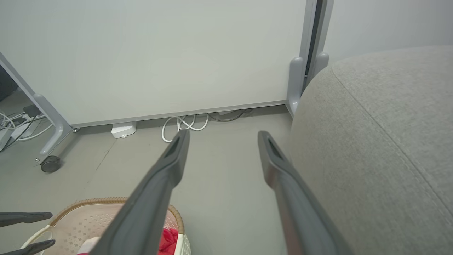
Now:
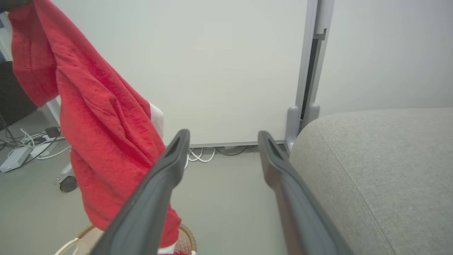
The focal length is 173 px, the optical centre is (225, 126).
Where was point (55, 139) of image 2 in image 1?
[35, 117]
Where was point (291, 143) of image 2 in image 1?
[294, 102]
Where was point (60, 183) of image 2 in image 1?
[40, 164]
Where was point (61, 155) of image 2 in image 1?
[43, 134]
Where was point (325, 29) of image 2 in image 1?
out of view
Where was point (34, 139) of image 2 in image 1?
[14, 120]
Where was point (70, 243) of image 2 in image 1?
[42, 231]
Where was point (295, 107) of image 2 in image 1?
[299, 58]
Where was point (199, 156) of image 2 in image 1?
[190, 124]
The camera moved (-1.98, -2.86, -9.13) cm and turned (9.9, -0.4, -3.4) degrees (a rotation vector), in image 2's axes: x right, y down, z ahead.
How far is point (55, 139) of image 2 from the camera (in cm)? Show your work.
Match in image 1: (35, 117)
Lens distortion: too large to triangulate
Estimated depth ≈ 103.0 cm
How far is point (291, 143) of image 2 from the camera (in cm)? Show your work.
Match in image 1: (294, 102)
Lens distortion: small
With the camera's turn undone = (294, 102) rotated by (-9.9, 0.4, 3.4) degrees = (295, 136)
Parallax in y = 136 − 143 = -7 px, too small to triangulate
Estimated depth ≈ 72.5 cm
